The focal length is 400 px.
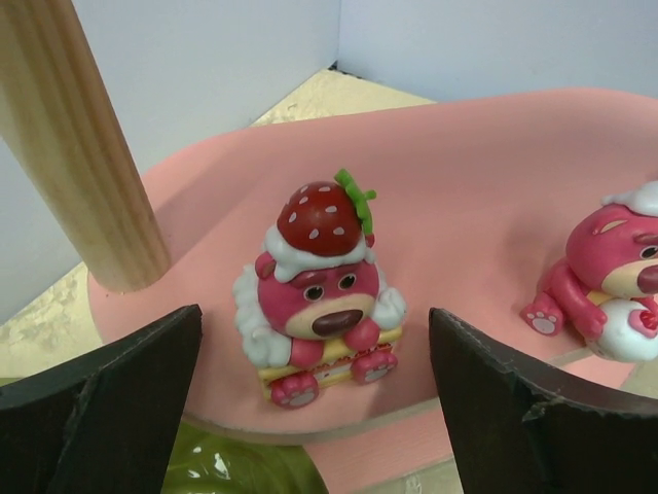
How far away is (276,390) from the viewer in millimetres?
124

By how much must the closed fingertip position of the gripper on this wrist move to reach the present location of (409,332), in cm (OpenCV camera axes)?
(3.7, 0.7, 0.6)

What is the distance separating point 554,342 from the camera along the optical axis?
155 mm

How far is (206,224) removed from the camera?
0.185m

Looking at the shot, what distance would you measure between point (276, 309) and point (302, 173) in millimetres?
118

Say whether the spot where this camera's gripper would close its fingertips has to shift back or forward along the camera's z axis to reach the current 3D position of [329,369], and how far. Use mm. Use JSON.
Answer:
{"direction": "back", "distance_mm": 18}

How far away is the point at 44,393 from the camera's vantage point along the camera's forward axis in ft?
0.239

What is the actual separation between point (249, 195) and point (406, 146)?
3.81 inches

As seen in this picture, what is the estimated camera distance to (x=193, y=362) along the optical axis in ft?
0.459

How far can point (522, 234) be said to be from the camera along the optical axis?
0.193 metres

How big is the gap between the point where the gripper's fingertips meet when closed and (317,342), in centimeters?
3.1

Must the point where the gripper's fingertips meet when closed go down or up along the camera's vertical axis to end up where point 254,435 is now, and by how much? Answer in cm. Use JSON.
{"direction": "down", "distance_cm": 3.7}

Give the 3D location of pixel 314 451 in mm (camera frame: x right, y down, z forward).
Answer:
(-15, 140, 278)

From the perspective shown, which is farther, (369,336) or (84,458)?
(369,336)

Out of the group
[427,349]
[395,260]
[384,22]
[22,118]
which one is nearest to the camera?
[22,118]

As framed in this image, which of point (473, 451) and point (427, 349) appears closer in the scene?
point (473, 451)

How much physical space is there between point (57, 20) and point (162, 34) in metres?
0.353

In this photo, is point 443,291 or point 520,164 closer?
point 443,291

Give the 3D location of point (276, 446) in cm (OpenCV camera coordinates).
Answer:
(-2.2, 7.3, 14.9)

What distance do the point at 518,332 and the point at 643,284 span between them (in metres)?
0.046

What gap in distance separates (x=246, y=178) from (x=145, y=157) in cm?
28.1

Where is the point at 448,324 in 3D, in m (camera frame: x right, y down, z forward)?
(0.035, 0.023, 0.124)

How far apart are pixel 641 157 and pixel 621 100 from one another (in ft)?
0.235

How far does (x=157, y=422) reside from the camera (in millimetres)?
111

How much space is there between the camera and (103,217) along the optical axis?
13.0 cm

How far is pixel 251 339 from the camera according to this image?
116mm

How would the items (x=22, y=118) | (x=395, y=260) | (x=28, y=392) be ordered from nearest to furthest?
(x=28, y=392) < (x=22, y=118) < (x=395, y=260)
